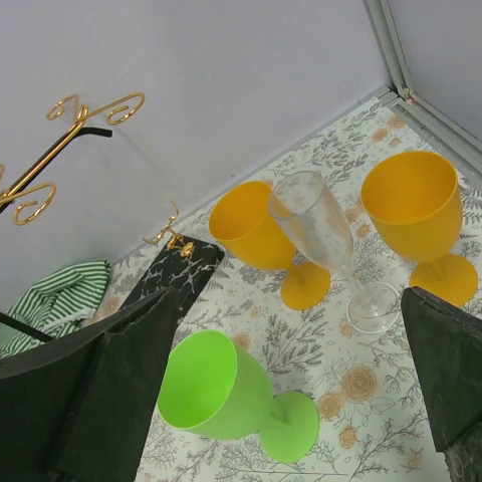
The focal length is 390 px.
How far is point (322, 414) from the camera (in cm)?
42.6
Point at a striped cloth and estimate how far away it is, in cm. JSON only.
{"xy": [69, 295], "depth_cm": 78.8}
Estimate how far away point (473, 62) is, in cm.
48.1
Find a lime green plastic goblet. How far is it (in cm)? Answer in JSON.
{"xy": [210, 387], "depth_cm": 37.1}
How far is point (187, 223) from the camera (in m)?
0.765
